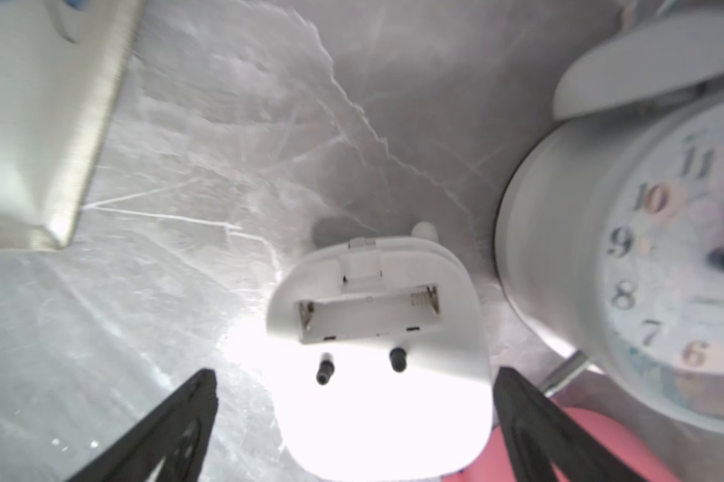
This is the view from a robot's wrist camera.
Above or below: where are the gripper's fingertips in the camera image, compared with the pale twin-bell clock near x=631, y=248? below
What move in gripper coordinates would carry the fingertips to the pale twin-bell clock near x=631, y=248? right 9.2 cm, up 4.0 cm and forward 1.7 cm
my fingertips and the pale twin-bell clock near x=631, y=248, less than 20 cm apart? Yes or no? yes
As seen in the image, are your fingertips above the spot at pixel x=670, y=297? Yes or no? no
